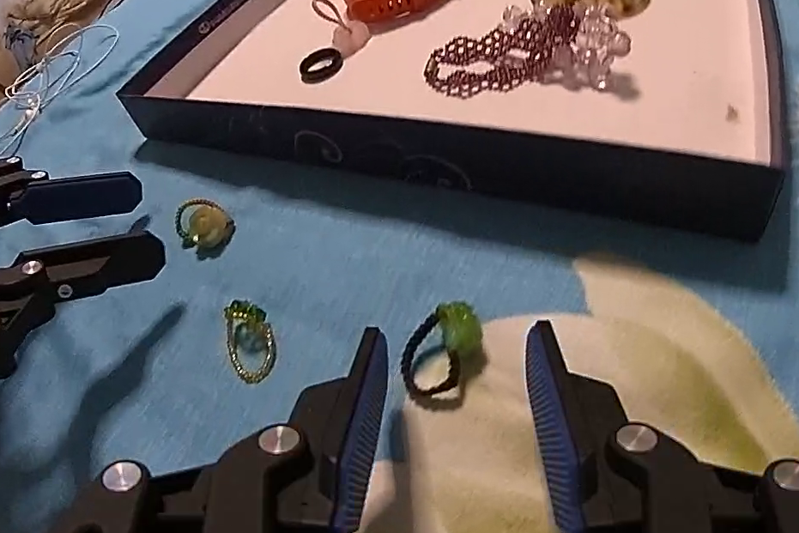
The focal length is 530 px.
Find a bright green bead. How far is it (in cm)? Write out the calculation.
Location: (462, 333)
Edge pixels: (454, 301), (467, 354)
Apparent span = √((467 − 454)² + (354 − 301)²) = 55 px
Actual span ≈ 1.4 cm
Depth = focal length × actual span ÷ apparent span = 530 × 1.4 ÷ 55 = 13.5 cm
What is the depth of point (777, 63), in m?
0.147
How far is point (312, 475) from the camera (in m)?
0.072
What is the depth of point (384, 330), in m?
0.150
